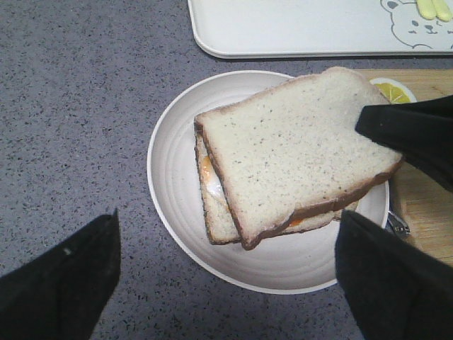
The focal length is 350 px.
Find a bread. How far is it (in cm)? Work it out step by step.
Position in the image: (297, 149)
Edges: (279, 86), (330, 211)
Apparent size = sqrt((330 - 279)^2 + (211 - 86)^2) = 135 px
Real size: about 10.0 cm
Distance = focal length * real size / apparent size = 350 * 10.0 / 135 = 25.9 cm
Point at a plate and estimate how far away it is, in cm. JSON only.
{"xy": [178, 184], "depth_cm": 28.7}
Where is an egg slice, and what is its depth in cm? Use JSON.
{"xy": [211, 180], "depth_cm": 27.1}
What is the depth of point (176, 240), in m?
0.25
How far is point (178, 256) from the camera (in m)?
0.26
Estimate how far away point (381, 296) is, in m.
0.08
